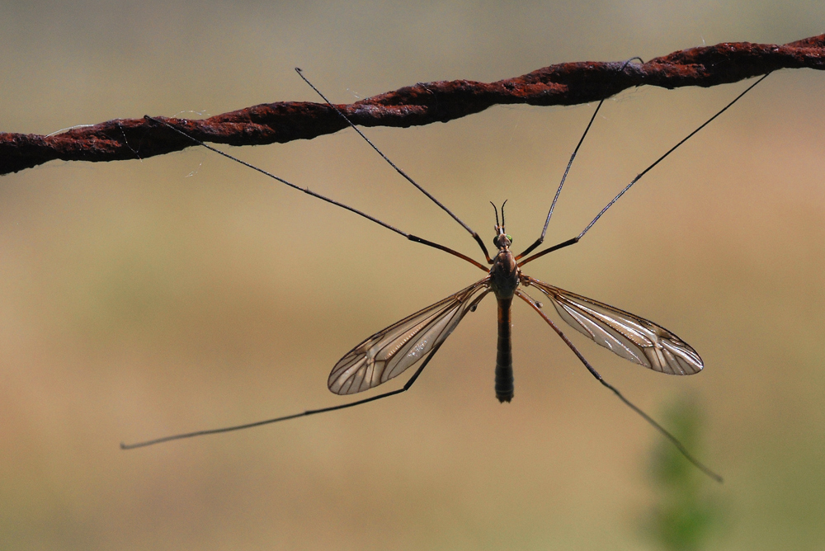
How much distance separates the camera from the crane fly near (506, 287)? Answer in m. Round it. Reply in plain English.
In camera coordinates, the crane fly near (506, 287) has a depth of 0.07 meters.
